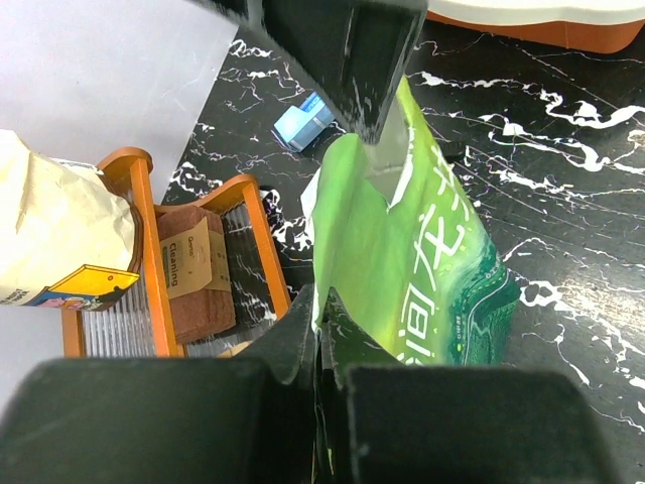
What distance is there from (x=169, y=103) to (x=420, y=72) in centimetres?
35.7

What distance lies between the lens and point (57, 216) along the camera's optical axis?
29.5 cm

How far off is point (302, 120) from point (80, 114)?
0.275m

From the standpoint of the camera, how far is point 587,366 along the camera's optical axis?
12.47 inches

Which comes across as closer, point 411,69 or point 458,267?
point 458,267

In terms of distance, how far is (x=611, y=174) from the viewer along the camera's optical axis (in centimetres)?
33.6

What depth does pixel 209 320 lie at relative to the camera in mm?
437

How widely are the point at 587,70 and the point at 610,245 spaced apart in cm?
16.7

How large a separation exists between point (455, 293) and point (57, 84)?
49.0 centimetres

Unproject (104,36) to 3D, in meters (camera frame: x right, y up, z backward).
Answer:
(-0.265, 0.252, -0.469)

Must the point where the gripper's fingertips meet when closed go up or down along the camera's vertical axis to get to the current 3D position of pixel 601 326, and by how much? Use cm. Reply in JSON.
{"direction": "down", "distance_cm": 4.6}

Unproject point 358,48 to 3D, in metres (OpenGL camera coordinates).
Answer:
(0.014, 0.080, -0.160)

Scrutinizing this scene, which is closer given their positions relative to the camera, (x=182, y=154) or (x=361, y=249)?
(x=361, y=249)

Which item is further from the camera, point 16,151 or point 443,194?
point 16,151

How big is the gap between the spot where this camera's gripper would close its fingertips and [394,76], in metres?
0.099

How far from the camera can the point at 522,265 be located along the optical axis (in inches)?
13.95

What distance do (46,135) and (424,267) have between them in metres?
0.474

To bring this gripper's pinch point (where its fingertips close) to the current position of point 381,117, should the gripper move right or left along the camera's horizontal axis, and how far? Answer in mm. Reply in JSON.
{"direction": "right", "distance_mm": 29}

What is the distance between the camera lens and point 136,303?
1.204 feet

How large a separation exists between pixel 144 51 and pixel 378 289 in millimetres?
510

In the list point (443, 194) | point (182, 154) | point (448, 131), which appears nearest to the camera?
point (443, 194)

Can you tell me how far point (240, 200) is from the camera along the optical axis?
52.1 cm

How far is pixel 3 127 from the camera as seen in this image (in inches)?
16.57

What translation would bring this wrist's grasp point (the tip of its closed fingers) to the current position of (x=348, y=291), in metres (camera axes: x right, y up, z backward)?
(0.011, 0.001, -0.005)

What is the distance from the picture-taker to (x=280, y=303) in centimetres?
44.0

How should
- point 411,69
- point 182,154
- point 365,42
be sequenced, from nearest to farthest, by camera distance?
point 365,42, point 411,69, point 182,154

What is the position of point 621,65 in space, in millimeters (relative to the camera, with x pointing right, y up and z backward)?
(267, 162, -349)
